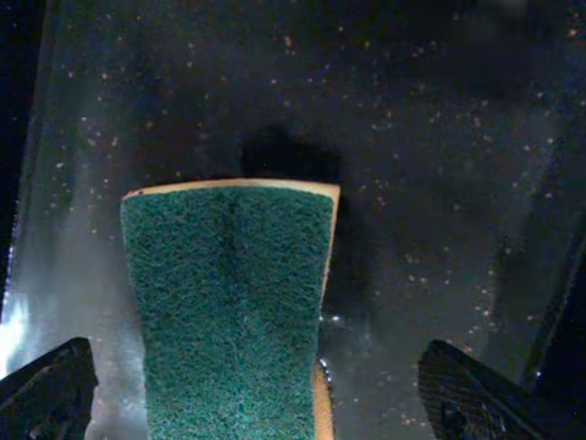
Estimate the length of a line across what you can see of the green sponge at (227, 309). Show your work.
Actual size ~ 5.0 cm
Endpoints: (138, 309), (321, 309)
Apparent size = 321 - 138 = 183 px
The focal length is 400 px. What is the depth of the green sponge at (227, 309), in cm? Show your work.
Depth = focal length * actual size / apparent size = 400 * 5.0 / 183 = 10.9 cm
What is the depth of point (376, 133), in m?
0.118
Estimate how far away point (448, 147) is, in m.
0.117
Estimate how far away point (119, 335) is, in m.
0.131
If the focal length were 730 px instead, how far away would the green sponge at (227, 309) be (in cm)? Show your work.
Depth = focal length * actual size / apparent size = 730 * 5.0 / 183 = 19.9 cm
